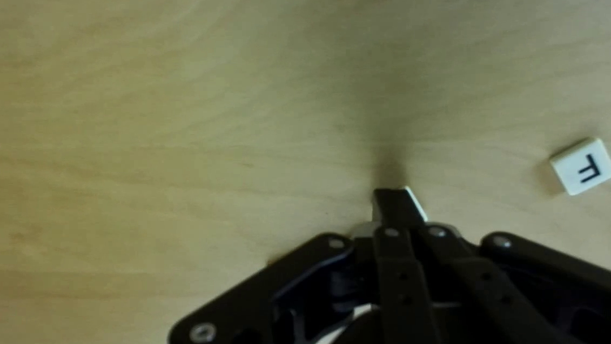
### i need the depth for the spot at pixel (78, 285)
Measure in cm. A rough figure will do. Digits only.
22

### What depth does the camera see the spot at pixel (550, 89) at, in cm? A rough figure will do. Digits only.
15

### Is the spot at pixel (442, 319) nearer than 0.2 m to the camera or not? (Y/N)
Y.

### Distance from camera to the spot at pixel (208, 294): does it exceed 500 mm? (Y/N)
N.

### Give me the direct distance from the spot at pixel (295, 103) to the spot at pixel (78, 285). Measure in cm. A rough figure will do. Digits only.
16

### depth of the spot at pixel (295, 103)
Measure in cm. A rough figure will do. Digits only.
16

